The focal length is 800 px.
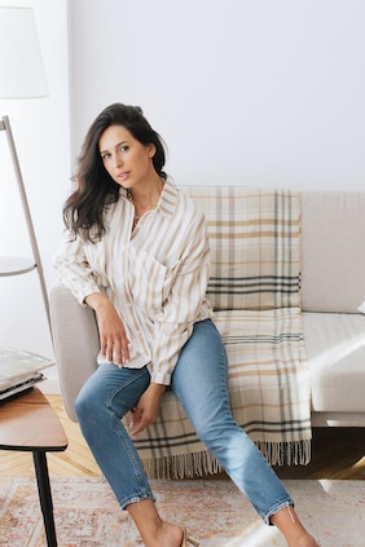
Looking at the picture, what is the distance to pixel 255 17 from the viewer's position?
107 inches

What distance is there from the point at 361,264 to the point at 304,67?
2.34 ft

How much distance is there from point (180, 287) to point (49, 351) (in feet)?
3.43

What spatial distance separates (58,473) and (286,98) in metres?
1.46

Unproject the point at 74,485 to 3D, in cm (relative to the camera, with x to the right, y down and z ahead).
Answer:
(-31, 60, 226)

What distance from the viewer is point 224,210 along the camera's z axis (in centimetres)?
266

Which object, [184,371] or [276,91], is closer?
[184,371]

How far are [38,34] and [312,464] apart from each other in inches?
64.7

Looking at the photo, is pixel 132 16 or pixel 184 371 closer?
pixel 184 371

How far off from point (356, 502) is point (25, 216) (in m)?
1.42

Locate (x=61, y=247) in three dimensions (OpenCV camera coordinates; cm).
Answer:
(-34, -7, 223)

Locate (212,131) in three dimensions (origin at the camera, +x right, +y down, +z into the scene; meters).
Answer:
(0.11, -0.50, 2.83)

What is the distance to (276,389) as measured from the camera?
2137 mm

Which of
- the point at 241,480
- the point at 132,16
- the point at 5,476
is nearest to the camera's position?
the point at 241,480

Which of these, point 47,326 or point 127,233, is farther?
point 47,326

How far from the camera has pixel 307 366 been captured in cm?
218

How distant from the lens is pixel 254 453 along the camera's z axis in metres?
1.85

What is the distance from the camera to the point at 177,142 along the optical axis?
2.85 meters

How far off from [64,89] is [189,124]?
1.47ft

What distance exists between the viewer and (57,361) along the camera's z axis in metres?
2.12

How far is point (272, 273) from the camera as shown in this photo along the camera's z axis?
8.70ft

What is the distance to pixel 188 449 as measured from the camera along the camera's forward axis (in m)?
2.14

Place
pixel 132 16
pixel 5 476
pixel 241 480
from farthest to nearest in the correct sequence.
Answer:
pixel 132 16
pixel 5 476
pixel 241 480
